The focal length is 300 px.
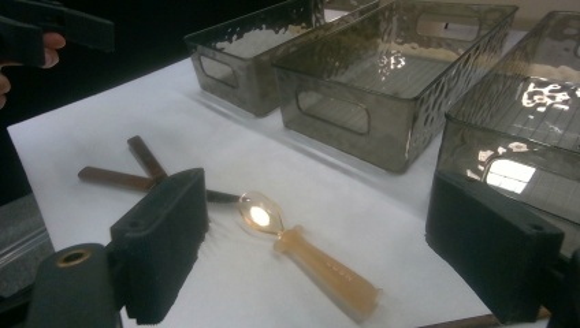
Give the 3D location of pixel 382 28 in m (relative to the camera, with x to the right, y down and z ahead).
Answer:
(0.140, -0.206, 0.448)

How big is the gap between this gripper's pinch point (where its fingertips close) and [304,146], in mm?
205

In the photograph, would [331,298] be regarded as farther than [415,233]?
No

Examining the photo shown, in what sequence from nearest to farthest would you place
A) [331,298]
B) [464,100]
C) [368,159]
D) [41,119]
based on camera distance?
[331,298], [464,100], [368,159], [41,119]

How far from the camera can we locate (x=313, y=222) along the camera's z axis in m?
0.239

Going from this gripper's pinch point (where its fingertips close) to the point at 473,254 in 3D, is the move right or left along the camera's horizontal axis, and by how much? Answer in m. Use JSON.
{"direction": "right", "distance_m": 0.039}

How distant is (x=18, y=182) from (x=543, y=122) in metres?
1.533

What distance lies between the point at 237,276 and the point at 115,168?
208 millimetres

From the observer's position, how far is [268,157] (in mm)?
311

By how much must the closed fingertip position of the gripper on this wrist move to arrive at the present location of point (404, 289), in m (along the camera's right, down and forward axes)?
(0.064, 0.073, 0.077)

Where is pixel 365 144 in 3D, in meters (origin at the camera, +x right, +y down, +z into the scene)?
(0.069, -0.018, 0.269)

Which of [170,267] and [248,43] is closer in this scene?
[170,267]

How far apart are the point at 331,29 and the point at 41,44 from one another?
1.006ft

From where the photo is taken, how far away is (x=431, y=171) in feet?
0.868

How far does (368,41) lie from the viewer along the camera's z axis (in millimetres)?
435

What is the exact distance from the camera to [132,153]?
346 millimetres

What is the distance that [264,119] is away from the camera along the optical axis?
368 mm

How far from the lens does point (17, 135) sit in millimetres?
412

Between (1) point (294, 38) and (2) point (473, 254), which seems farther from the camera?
(1) point (294, 38)

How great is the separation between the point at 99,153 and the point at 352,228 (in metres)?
0.311

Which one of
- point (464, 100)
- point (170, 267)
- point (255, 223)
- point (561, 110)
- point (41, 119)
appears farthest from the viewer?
point (41, 119)

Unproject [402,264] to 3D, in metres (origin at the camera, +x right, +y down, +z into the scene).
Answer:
(0.077, 0.068, 0.202)

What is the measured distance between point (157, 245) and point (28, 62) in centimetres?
19.9

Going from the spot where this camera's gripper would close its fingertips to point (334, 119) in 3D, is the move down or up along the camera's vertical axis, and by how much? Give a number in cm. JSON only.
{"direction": "up", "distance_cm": 4.9}

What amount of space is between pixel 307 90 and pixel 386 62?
223 millimetres

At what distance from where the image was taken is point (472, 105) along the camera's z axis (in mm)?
232

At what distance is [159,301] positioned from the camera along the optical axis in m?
0.065
